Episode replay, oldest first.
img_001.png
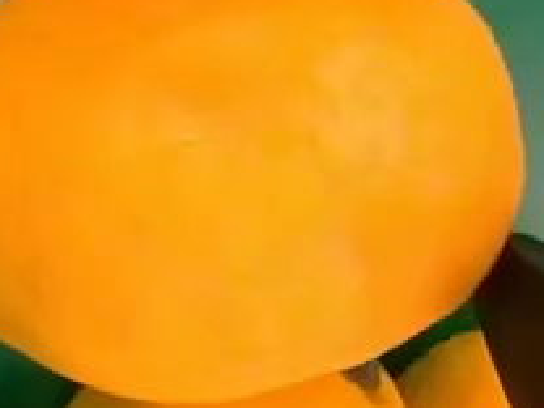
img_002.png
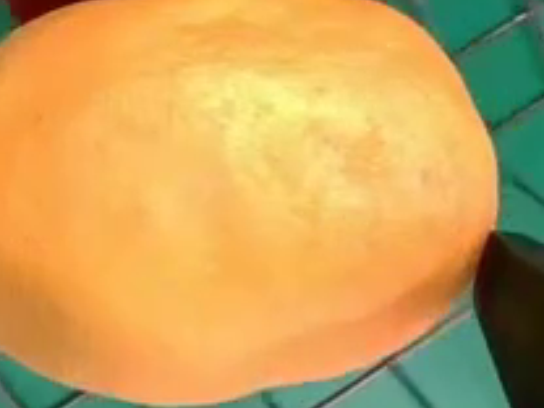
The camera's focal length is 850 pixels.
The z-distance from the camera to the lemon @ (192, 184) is 9.5 cm.
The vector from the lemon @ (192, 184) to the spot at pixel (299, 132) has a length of 1.4 cm.
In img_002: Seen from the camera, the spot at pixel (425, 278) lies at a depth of 10.8 cm.
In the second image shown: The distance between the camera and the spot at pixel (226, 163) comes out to 9.6 cm.
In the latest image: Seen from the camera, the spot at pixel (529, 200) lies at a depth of 25.4 cm.
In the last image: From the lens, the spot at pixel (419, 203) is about 10.5 cm away.
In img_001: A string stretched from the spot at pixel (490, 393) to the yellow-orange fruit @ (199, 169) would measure 7.5 cm.
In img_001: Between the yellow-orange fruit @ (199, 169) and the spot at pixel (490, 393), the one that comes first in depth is the yellow-orange fruit @ (199, 169).
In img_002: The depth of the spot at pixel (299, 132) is 9.8 cm.
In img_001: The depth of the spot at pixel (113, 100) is 8.4 cm.
